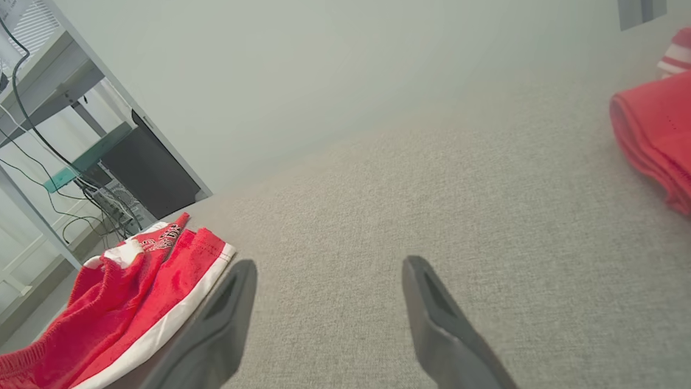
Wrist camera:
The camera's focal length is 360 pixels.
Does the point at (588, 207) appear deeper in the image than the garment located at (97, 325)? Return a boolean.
False
